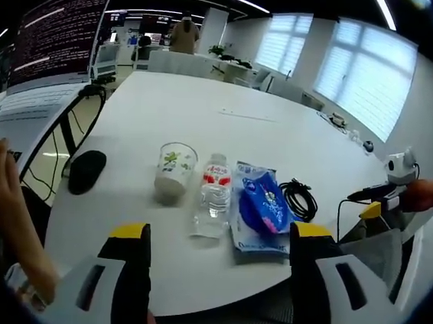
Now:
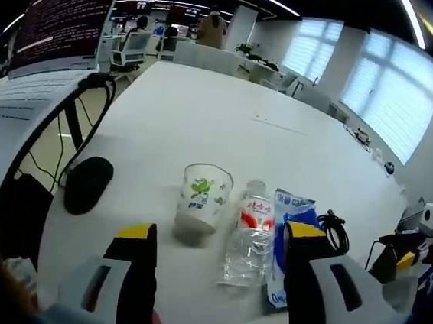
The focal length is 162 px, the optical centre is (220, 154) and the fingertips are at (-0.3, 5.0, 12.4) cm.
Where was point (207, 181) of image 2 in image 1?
[175, 153]
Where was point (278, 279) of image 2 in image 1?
[243, 230]
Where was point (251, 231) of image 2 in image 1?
[212, 188]
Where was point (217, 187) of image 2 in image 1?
[183, 157]
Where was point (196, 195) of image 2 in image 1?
[167, 163]
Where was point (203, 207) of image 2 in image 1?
[172, 170]
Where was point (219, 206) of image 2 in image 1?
[185, 170]
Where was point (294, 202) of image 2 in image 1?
[254, 171]
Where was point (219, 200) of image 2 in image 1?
[185, 166]
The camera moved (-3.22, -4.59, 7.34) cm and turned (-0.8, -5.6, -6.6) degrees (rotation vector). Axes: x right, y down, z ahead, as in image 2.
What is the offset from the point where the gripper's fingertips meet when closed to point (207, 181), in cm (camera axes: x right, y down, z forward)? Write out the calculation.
Match in image 1: (175, 153)
Lens distortion: small
Corrected for the turn = (175, 153) rotated by (0.8, 5.6, 6.6) degrees = (192, 147)
Parallax in y = 147 - 181 = -34 px
Pixels from centre = 147 - 154 = -7 px
Depth = (focal length × move down - pixels from centre × move ahead) / parallax = (162 × (-4.59) - (-7) × 7.34) / (-34) = (-743.58 - (-51.38)) / (-34) = -692.2 / (-34) = 20.4 cm
Right of the camera = (x - centre x) × depth / focal length = (207 - 220) × 20.4 / 162 = -1.6 cm
Down from the camera = (y - centre y) × depth / focal length = (181 - 154) × 20.4 / 162 = 3.4 cm
From the fingertips = (right, down, depth) - fingertips = (-1.6, 3.4, 20.4) - (-0.3, 5.0, 12.4) = (-1.3, -1.6, 8.0) cm
If I closed now, would that point be between the fingertips? no
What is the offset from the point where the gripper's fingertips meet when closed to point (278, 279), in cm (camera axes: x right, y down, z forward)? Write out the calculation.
Match in image 1: (243, 230)
Lens distortion: too large to triangulate
Depth ≈ 16.1 cm
Right of the camera ≈ 7.8 cm
Down from the camera ≈ 17.0 cm
From the fingertips = (right, down, depth) - fingertips = (7.8, 17.0, 16.1) - (-0.3, 5.0, 12.4) = (8.1, 12.0, 3.7) cm
If I closed now, would that point be between the fingertips? no
